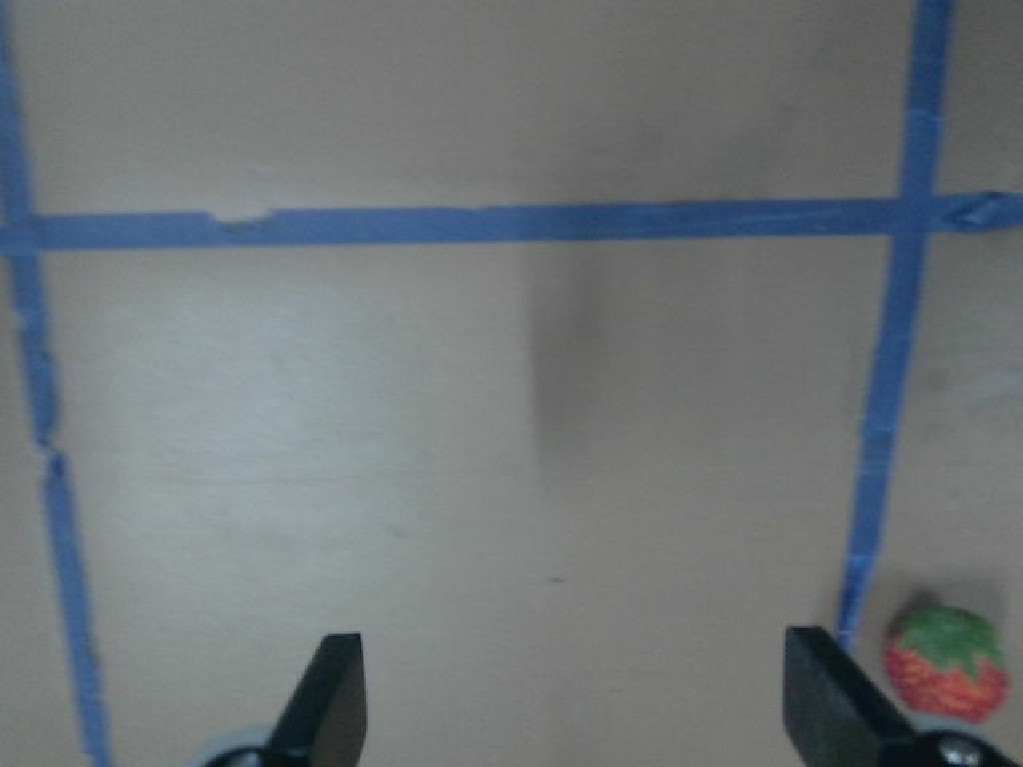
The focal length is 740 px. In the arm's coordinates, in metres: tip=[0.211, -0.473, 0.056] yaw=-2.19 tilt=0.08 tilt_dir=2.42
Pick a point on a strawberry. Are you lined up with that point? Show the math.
Strawberry: at (943, 651)
Spot straight below the gripper: (556, 531)
Offset right in the image: about 0.111 m
Offset up in the image: about -0.032 m
Image right, in the arm's axes = (cos(yaw), sin(yaw)) = (cos(-2.19), sin(-2.19)) = (-0.580, -0.814)
Image up, in the arm's axes = (-sin(yaw), cos(yaw)) = (0.814, -0.580)
Move = offset right * image right + offset up * image up = 0.111 * (-0.580, -0.814) + (-0.032) * (0.814, -0.580) = (-0.090, -0.072) m
Target = tip + move = (0.211, -0.473) + (-0.090, -0.072) = (0.121, -0.545) m
Distance to move = sqrt((-0.090)^2 + (-0.072)^2) = 0.115 m
Lined up (within 0.02 m)? 0.115 >= 0.02, so no
